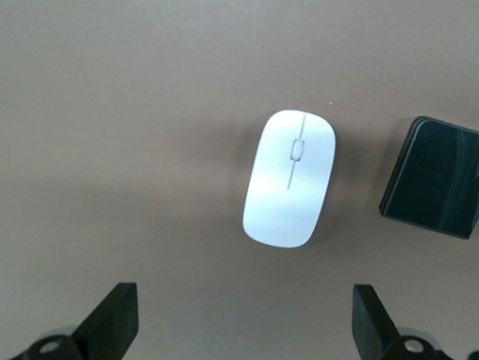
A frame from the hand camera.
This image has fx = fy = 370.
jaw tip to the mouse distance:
0.13m
